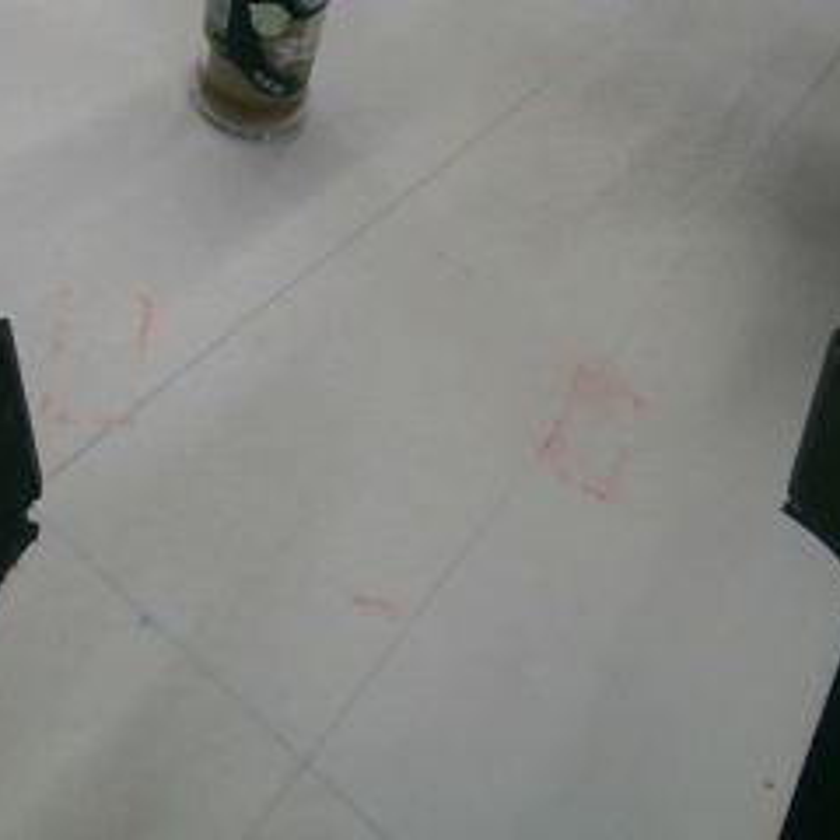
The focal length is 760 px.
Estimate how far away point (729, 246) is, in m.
0.310
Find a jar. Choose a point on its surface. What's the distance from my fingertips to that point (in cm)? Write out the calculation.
Where the fingertips would meet: pixel (401, 387), depth ≈ 10.8 cm
Jar: pixel (253, 64), depth ≈ 23.6 cm
Ahead = object depth - fingertip depth = 23.6 - 10.8 = 12.8 cm
Right of the fingertips ≈ -4.0 cm
Down from the fingertips ≈ -10.6 cm
Total distance = sqrt(ahead^2 + right^2 + down^2) = sqrt(12.8^2 + (-4.0)^2 + (-10.6)^2) = 17.1 cm
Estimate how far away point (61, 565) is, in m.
0.179
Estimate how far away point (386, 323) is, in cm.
24.1
